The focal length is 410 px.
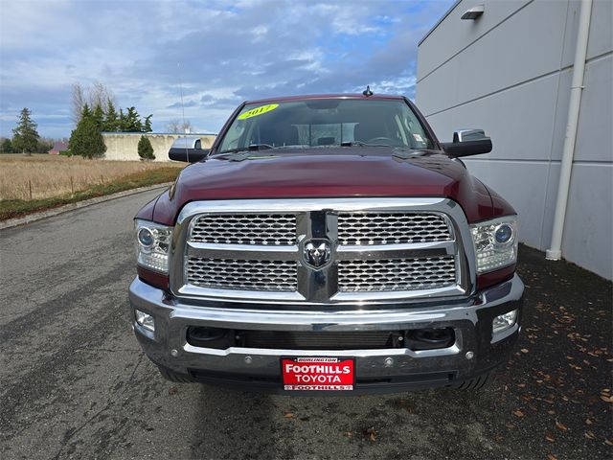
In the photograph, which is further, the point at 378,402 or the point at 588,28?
the point at 588,28

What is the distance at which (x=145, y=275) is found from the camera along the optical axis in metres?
2.08

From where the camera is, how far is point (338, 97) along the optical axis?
3.61 m

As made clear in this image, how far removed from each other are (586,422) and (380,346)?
141 centimetres

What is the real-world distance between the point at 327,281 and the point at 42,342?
2767 mm

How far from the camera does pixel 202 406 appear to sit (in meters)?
2.44

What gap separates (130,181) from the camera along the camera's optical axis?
18453mm

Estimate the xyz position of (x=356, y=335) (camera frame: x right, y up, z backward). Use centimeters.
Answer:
(23, -48, -183)

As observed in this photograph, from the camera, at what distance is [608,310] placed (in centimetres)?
378

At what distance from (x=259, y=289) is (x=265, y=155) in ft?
3.20

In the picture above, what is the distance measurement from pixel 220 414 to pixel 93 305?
2.39m

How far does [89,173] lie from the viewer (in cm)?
1991

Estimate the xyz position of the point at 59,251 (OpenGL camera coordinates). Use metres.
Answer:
(-3.79, -0.33, -6.22)

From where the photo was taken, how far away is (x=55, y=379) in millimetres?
2762

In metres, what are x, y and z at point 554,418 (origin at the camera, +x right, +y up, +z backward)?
(1.41, -1.07, -2.30)

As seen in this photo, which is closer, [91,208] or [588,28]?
[588,28]

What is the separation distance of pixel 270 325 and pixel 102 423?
132 cm

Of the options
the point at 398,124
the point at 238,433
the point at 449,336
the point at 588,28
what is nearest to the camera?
the point at 449,336

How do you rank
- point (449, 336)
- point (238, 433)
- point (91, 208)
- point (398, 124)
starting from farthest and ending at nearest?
point (91, 208), point (398, 124), point (238, 433), point (449, 336)

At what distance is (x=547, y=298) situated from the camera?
409 cm

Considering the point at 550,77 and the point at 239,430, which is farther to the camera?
the point at 550,77

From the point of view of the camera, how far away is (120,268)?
528 centimetres

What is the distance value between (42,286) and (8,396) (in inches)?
94.5
